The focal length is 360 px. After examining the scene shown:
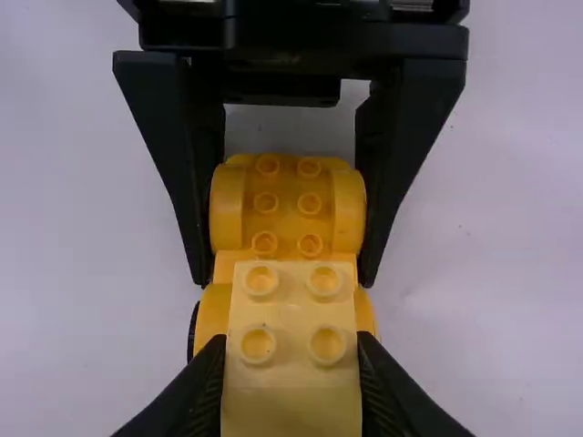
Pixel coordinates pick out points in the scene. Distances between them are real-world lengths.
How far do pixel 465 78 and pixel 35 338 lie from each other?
170 millimetres

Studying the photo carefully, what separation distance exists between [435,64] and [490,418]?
12.4 cm

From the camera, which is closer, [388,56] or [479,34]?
[388,56]

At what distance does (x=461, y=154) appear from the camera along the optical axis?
7.02 inches

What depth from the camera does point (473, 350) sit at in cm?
13.9

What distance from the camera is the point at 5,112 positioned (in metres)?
0.173

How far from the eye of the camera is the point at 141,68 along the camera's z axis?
9.7 cm

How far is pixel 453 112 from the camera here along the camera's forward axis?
18.9 cm

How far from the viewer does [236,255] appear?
0.407 ft

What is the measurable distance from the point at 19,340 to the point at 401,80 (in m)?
0.159

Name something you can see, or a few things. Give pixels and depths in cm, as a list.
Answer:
- pale yellow plastic block (291, 383): 8.1 cm
- white table (501, 274): 15.3 cm

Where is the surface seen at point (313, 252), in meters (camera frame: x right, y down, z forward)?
(0.007, 0.010, 0.124)

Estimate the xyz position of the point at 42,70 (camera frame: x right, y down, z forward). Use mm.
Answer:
(-131, -80, 185)

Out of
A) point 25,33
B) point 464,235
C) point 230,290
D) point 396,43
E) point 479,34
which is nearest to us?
point 396,43

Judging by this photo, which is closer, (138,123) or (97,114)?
(138,123)

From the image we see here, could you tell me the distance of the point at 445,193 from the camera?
0.552 ft

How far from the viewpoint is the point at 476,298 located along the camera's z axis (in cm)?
14.8

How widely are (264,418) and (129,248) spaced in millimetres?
98
